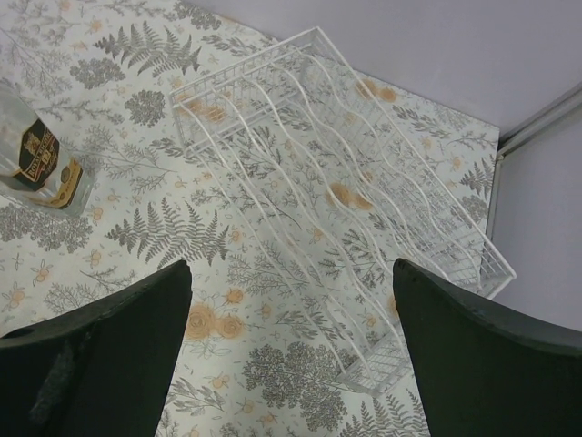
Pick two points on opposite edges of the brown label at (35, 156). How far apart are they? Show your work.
True size ≈ 6.7 cm
Opposite edges: (18, 190), (49, 131)
Size in the image = √((49 - 18)² + (190 - 131)²) = 67 px
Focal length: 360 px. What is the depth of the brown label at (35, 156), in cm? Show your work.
Depth = focal length · true size / size in the image = 360 · 6.7 / 67 = 36.0 cm
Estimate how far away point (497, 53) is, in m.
0.496
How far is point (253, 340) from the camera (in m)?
0.457
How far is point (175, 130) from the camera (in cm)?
51.8
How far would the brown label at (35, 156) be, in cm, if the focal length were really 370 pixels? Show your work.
Depth = focal length · true size / size in the image = 370 · 6.7 / 67 = 37.0 cm
